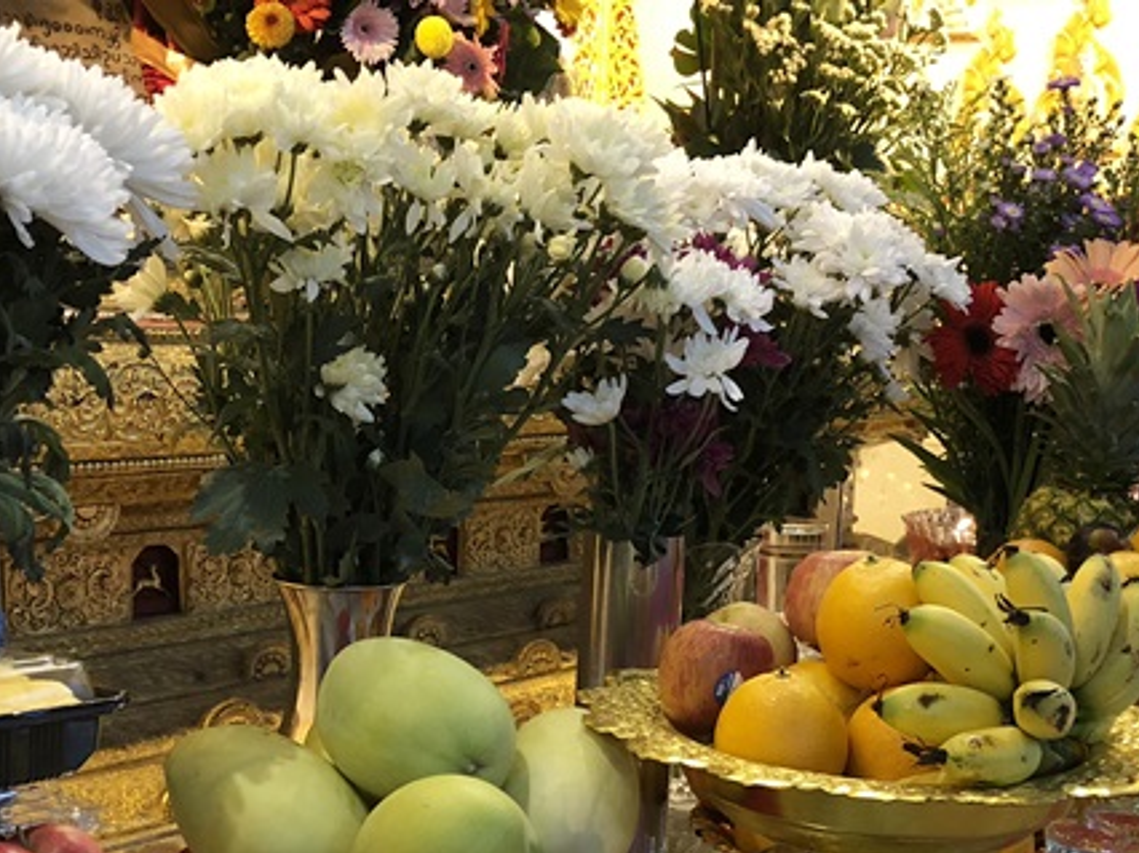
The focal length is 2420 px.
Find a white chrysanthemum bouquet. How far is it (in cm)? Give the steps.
Position in the image: (389, 295)
Edges: (228, 546), (522, 102)
Size in pixels = sqrt((522 - 228)^2 + (546 - 102)^2) = 533 px
Physical size: about 32.6 cm
Depth = focal length * physical size / size in pixels = 2420 * 32.6 / 533 = 148.0 cm
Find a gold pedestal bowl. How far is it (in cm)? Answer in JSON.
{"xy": [878, 851], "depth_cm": 141.4}
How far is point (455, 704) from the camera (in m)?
1.421
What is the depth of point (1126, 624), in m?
1.512
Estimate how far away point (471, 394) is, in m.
1.509
